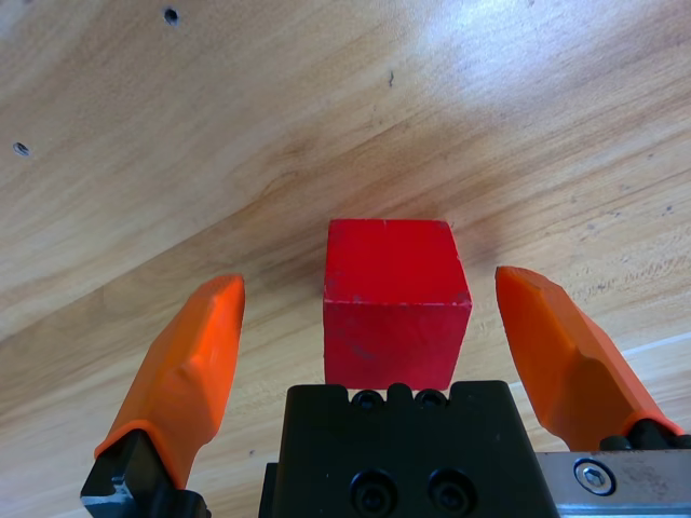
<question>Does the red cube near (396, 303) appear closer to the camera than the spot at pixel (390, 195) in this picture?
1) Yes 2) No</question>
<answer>1)</answer>
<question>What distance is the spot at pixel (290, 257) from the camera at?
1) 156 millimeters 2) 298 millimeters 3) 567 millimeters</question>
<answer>1)</answer>
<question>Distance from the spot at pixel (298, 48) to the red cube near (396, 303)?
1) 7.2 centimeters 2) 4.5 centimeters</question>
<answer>1)</answer>
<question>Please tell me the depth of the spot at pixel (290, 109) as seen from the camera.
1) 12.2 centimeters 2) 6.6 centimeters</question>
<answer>1)</answer>
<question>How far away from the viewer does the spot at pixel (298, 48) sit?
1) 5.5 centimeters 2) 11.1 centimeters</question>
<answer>2)</answer>
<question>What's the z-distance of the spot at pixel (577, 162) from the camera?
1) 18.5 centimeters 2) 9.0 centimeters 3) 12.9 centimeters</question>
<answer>3)</answer>
